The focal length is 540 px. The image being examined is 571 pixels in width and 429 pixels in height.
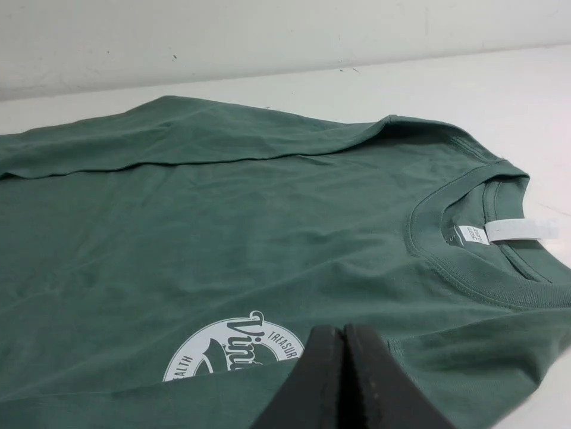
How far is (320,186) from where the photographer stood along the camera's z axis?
1.554 ft

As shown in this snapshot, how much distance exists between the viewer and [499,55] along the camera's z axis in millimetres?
732

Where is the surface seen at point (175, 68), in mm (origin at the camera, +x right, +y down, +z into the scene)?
(-153, -204, 778)

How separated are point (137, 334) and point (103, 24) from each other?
0.541m

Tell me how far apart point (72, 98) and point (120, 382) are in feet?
1.787

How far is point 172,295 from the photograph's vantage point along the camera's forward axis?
369 millimetres

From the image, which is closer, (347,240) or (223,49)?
(347,240)

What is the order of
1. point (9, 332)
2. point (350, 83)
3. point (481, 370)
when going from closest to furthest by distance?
point (481, 370) → point (9, 332) → point (350, 83)

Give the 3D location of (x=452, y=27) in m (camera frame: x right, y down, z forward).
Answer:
(0.231, -0.259, 0.738)

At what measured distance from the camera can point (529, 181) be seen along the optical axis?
44.3cm

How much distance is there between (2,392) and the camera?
31.7cm

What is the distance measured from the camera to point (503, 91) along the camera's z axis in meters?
0.619

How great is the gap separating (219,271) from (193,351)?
0.249 feet

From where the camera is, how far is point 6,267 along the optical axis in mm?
418

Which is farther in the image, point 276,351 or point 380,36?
point 380,36

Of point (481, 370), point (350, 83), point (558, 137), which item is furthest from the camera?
point (350, 83)

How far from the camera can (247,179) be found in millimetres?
498

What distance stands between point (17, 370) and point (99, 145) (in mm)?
289

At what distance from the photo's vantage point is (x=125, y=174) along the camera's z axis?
0.532 m

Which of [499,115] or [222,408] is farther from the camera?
[499,115]

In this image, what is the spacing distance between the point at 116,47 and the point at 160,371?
57.3 cm

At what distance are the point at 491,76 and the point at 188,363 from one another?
53.8 centimetres

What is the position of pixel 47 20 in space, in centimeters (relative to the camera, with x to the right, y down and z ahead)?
(-31.2, -25.5, 74.5)
